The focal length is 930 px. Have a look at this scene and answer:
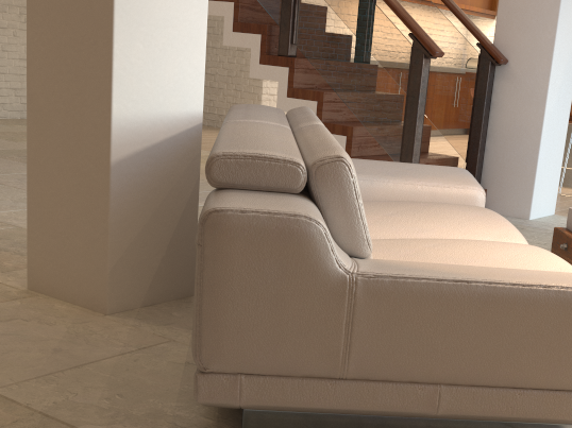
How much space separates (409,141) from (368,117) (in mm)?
360

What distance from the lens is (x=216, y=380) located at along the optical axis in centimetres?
206

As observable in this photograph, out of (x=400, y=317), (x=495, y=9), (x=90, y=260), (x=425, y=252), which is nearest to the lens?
(x=400, y=317)

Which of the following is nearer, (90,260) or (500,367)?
(500,367)

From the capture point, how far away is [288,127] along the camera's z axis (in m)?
3.16

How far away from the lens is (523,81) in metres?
6.23

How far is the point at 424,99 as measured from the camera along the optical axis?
18.6 feet

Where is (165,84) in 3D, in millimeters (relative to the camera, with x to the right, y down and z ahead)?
(-424, -454, 3419)

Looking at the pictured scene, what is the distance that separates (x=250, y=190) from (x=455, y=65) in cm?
451

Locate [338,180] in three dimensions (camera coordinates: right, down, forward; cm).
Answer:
(13, -8, 225)

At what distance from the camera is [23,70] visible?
9.97 metres

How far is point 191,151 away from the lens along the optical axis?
3.58 m

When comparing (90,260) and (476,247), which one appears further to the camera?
(90,260)

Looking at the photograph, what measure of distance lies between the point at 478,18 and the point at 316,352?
494 inches

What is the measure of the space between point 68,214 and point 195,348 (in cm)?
151

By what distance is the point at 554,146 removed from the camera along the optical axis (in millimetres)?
6385

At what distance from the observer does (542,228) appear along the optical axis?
5967 millimetres

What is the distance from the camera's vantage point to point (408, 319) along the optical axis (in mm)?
2050

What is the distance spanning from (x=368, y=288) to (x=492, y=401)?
0.41 m

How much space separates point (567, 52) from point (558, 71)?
16 cm

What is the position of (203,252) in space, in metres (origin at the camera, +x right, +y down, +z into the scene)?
(-0.18, 0.08, 2.03)

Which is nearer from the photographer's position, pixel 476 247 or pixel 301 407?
pixel 301 407

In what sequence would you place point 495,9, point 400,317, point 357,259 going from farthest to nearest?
point 495,9 > point 357,259 > point 400,317
